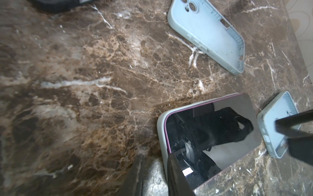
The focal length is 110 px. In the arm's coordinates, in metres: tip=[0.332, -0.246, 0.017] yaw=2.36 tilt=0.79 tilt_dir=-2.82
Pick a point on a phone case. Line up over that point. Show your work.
Phone case: at (160, 132)
Where the gripper would land: (149, 158)
Offset right in the picture ≈ 0.006 m
Offset up in the picture ≈ 0.022 m
Picture right, in the arm's axes = (cos(yaw), sin(yaw)) = (cos(2.36), sin(2.36)) = (-0.710, 0.704)
Picture up, in the arm's axes = (-sin(yaw), cos(yaw)) = (-0.704, -0.710)
Move = offset right × picture right + offset up × picture up = 0.006 × (-0.710, 0.704) + 0.022 × (-0.704, -0.710) = (-0.020, -0.011) m
Goal = tip + move = (0.332, -0.246) + (-0.020, -0.011) = (0.312, -0.257) m
Length of the move = √((-0.020)² + (-0.011)²) = 0.023 m
Lined up before moving (within 0.02 m)? 0.023 ≥ 0.02, so no
